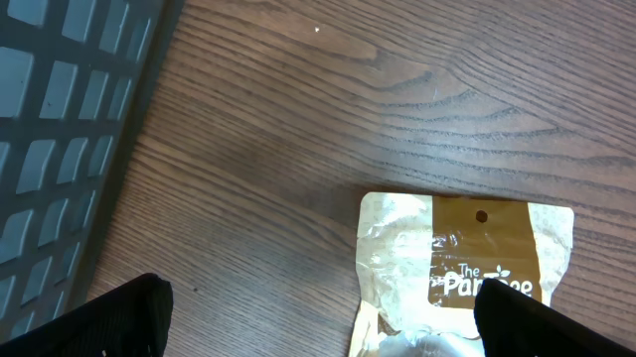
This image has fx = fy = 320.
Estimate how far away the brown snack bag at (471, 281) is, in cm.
20.2
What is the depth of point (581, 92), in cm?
21.3
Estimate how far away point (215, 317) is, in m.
0.254
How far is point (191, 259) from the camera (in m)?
0.250
